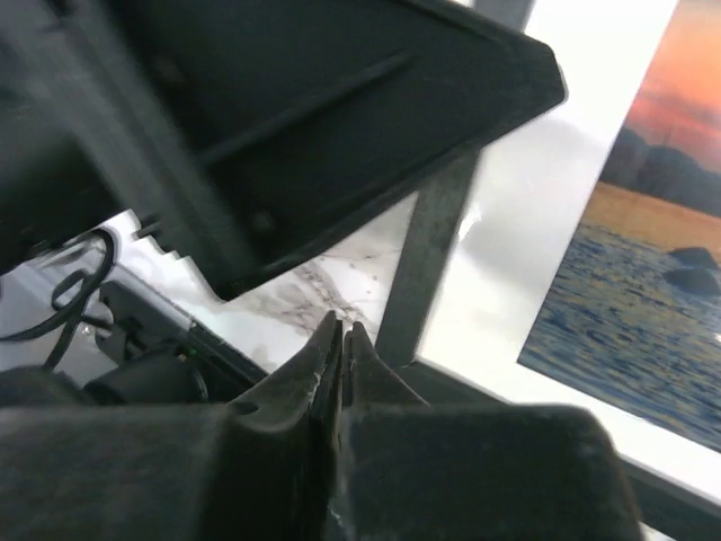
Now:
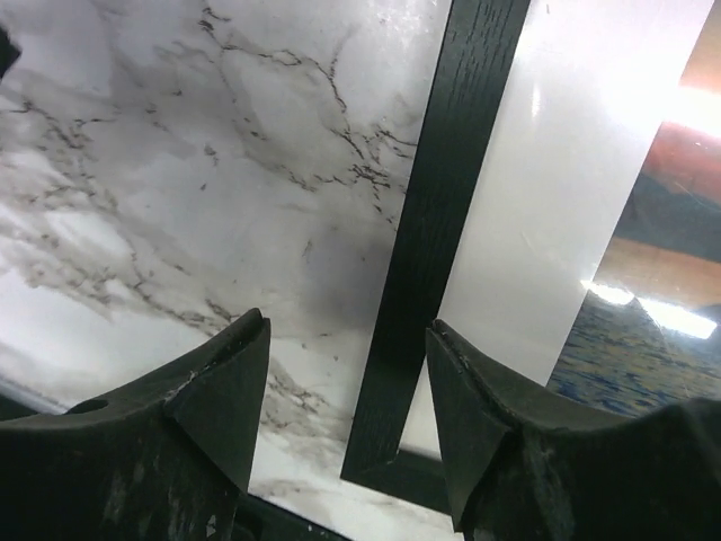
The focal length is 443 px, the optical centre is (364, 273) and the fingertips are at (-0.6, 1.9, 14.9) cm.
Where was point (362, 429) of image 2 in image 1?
[384, 342]
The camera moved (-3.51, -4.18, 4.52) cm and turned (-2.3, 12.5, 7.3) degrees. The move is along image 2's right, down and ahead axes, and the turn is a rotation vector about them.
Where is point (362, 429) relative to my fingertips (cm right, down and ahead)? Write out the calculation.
In image 1: (384, 342)
Lens distortion: small
With the camera's turn undone = (384, 342) rotated by (2.3, -12.5, -7.3) degrees = (295, 328)
Shift in y = 328 - 429 = -101 px
Pixels from centre = 328 - 273 = 55 px
Depth = (focal length * move down - pixels from centre * move ahead) / shift = (443 * (-4.18) - 55 * 4.52) / (-101) = (-1851.74 - 248.6) / (-101) = -2100.34 / (-101) = 20.8 cm
Right of the camera = (x - centre x) * depth / focal length = (362 - 364) * 20.8 / 443 = -0.1 cm
Down from the camera = (y - centre y) * depth / focal length = (429 - 273) * 20.8 / 443 = 7.3 cm
From the fingertips = (right, down, depth) - fingertips = (-0.1, 7.3, 20.8) - (-0.6, 1.9, 14.9) = (0.5, 5.4, 5.9) cm
Would closing now pinch that exact spot? no
